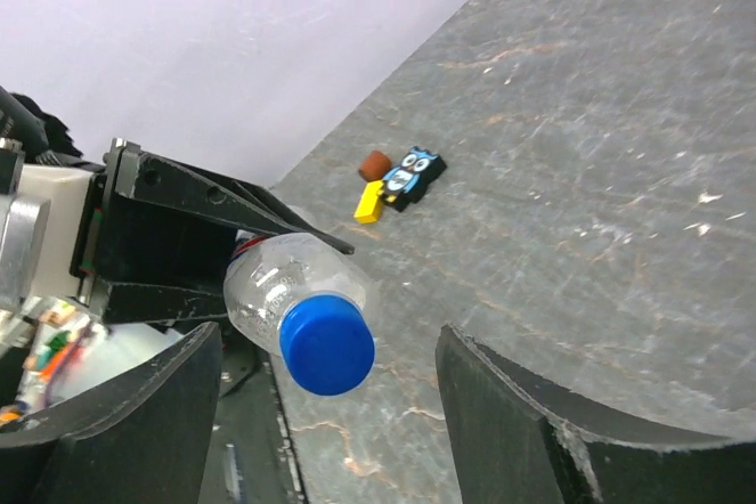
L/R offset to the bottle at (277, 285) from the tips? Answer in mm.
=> 21 mm left or so.
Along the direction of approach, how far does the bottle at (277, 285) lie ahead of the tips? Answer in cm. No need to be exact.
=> Roughly 4 cm.
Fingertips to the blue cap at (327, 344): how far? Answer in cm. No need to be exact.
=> My estimate: 1 cm.
